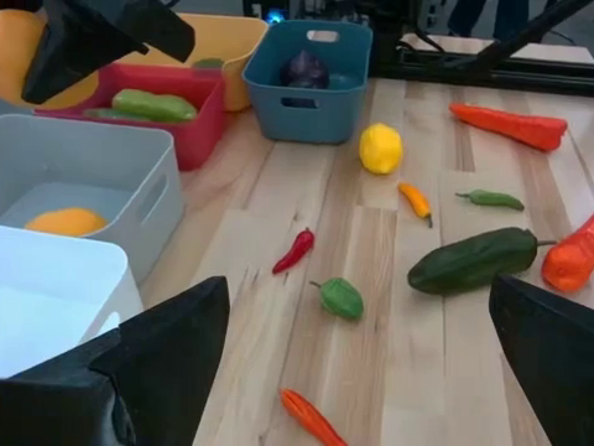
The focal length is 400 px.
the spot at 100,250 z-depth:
29 cm
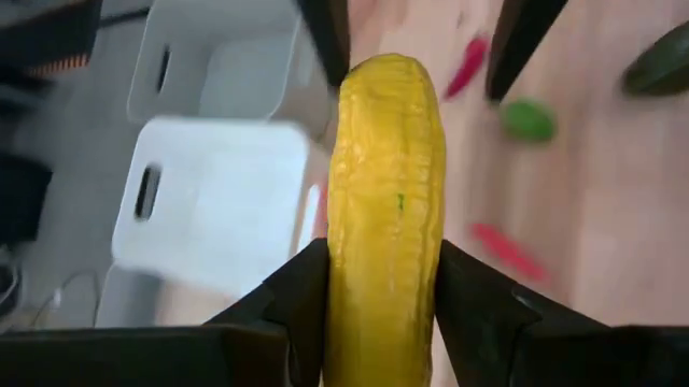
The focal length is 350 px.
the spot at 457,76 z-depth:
29 cm
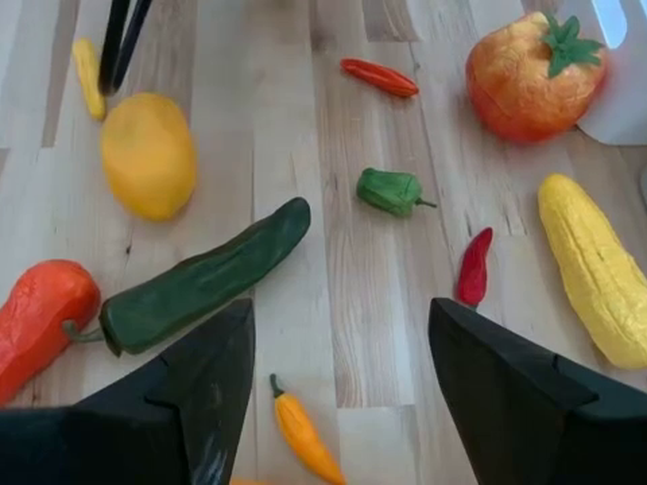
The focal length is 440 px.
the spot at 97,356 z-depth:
24 cm
